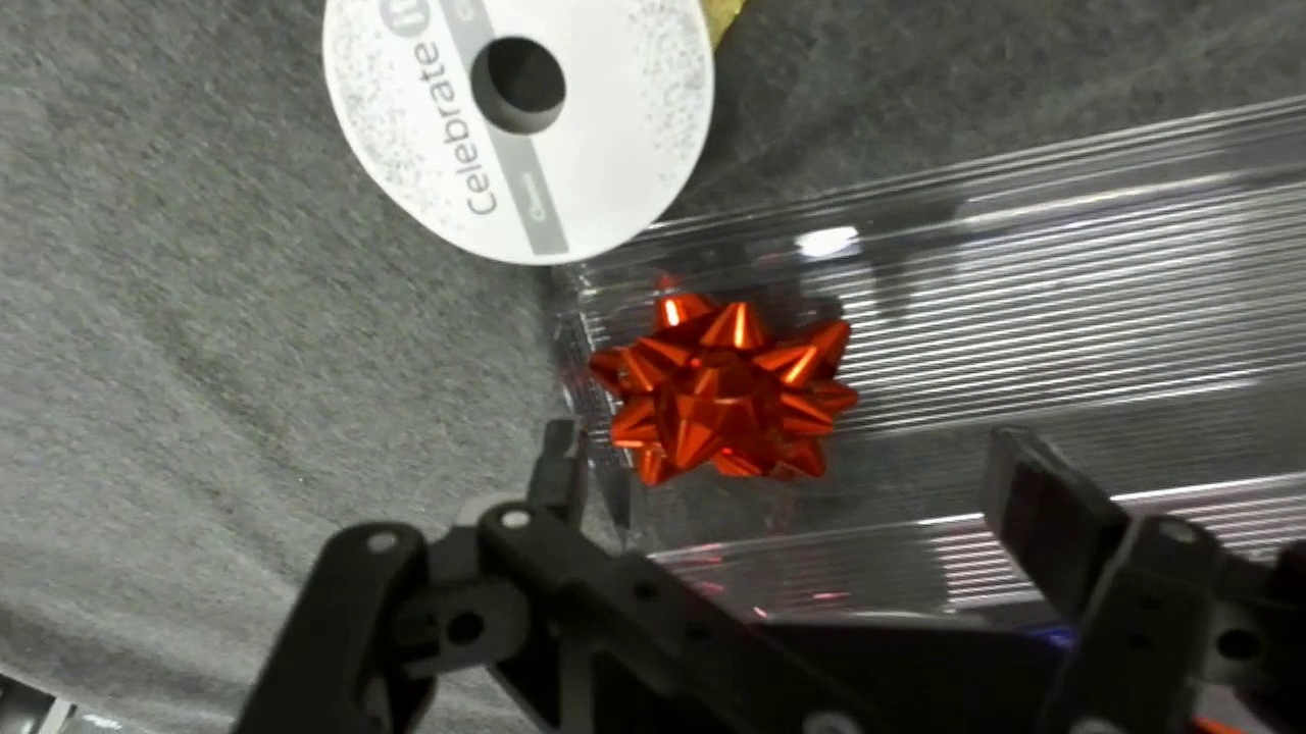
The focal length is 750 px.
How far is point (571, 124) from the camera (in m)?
0.16
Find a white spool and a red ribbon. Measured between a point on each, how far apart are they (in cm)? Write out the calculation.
White spool: pixel (613, 182), depth: about 16.9 cm
Red ribbon: pixel (724, 402), depth: about 18.8 cm
Gap in the image plane: about 5.7 cm
Depth gap = 18.8 - 16.9 = 1.9 cm
Distance = sqrt(gap in the image plane^2 + depth gap^2) = sqrt(5.7^2 + 1.9^2) = 6.0 cm
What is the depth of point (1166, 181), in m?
0.18
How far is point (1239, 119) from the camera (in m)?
0.17
